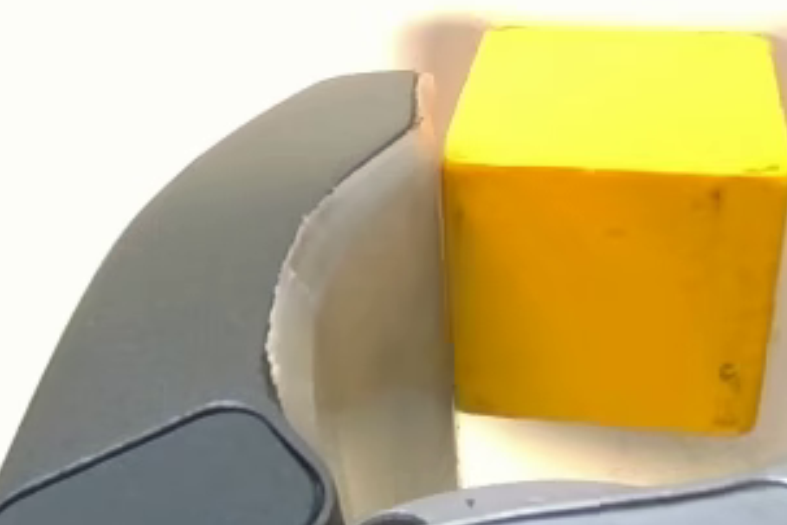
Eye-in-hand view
Prompt: The yellow cube, length end to end?
Response: The span of the yellow cube along its longest direction is 5.4 centimeters.

Prompt: What is the distance between the camera and the yellow cube?
Response: The camera sees the yellow cube at a depth of 11.1 centimeters.

Prompt: Before I pick it up, is the yellow cube wider than 7.6 centimeters? Answer yes or no.
Response: no

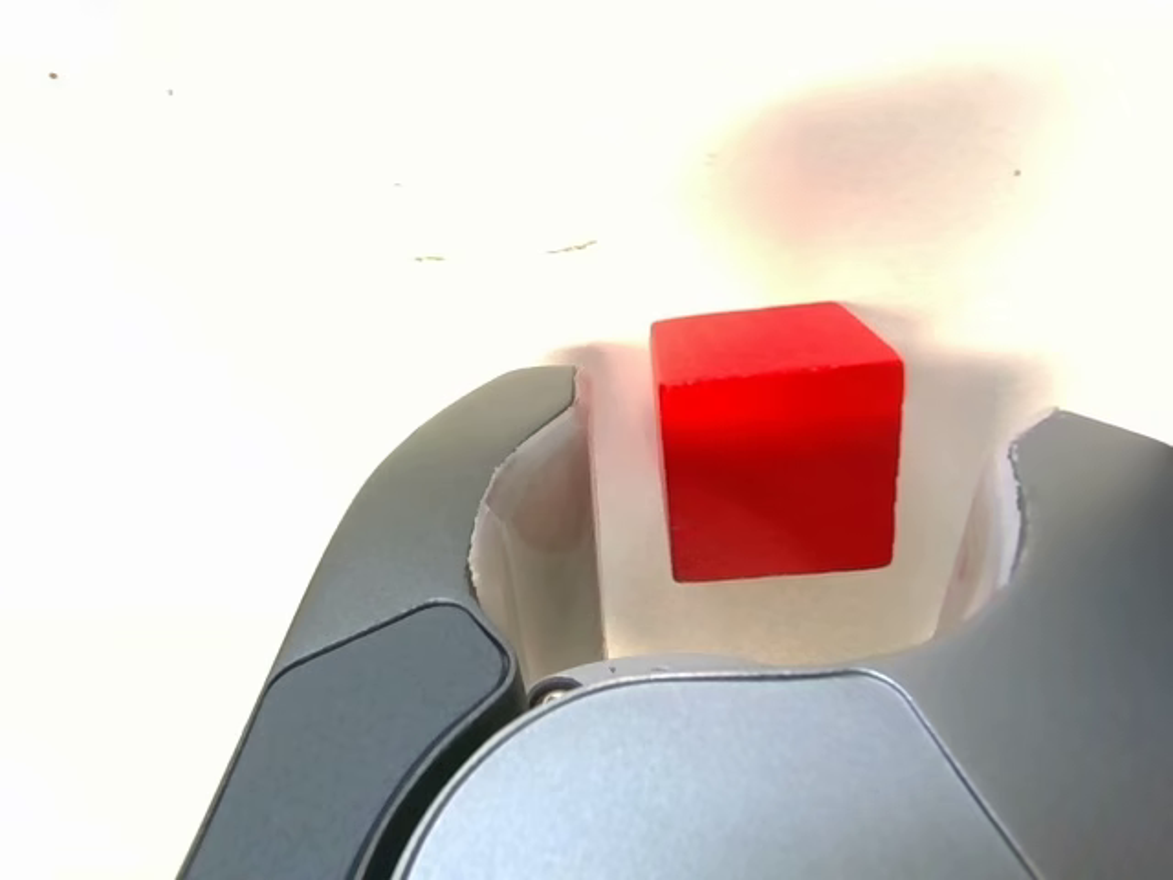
Prompt: What is the distance between the camera and the matte solid red cube?
Response: The camera sees the matte solid red cube at a depth of 11.8 centimeters.

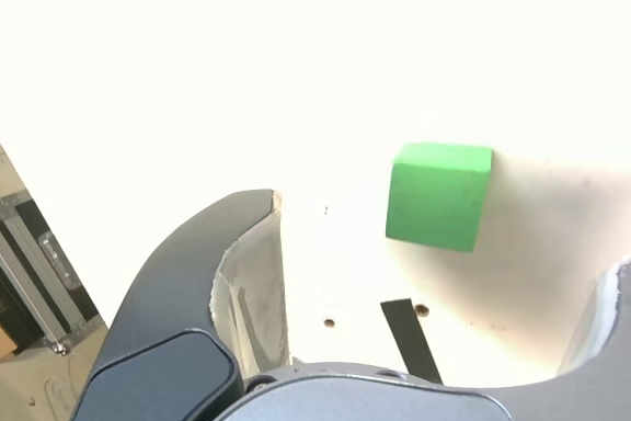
Prompt: What is the distance between the camera and the green cube?
Response: The camera sees the green cube at a depth of 18.3 centimeters.

